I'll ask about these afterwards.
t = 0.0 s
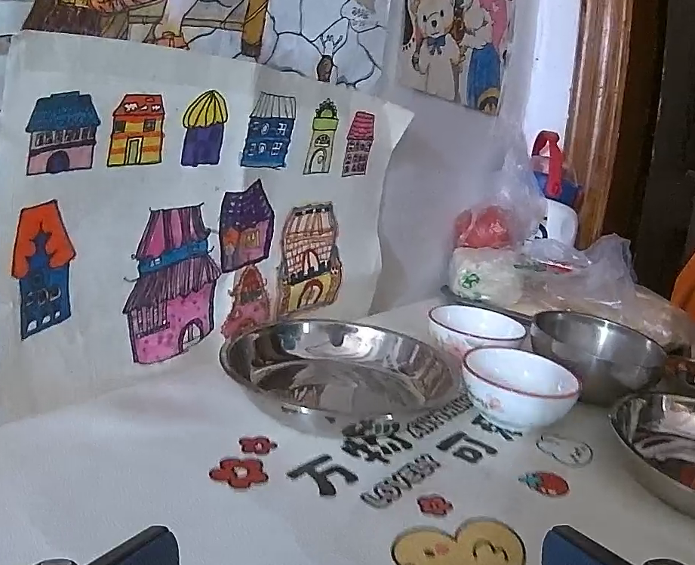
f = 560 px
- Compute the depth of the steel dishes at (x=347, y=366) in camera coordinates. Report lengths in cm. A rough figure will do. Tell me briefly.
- Close to 41 centimetres.
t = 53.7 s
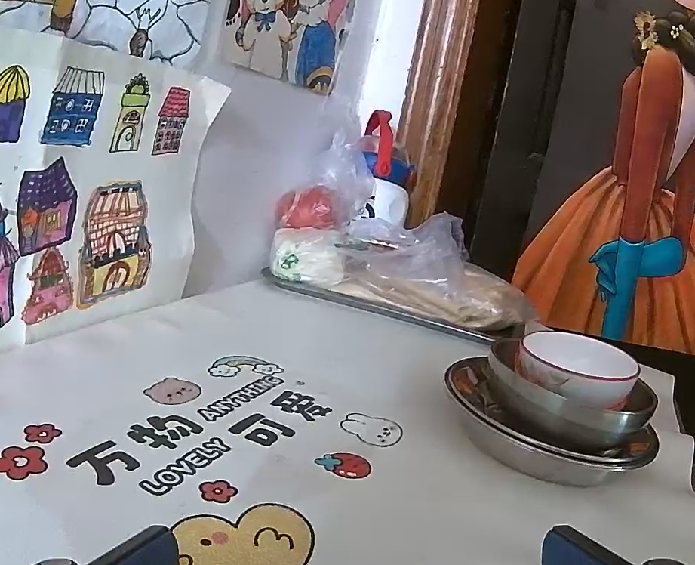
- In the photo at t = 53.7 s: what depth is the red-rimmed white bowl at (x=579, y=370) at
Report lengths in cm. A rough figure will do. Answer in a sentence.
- The camera is 35 centimetres from the red-rimmed white bowl at (x=579, y=370).
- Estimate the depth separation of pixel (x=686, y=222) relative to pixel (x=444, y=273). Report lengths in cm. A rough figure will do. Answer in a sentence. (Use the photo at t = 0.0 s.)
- My estimate is 21 centimetres.
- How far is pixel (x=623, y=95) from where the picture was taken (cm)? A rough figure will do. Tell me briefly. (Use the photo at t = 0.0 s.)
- 71 centimetres or so.
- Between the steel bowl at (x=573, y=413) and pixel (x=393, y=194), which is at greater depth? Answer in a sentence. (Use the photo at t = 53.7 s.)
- The farther one is pixel (x=393, y=194).
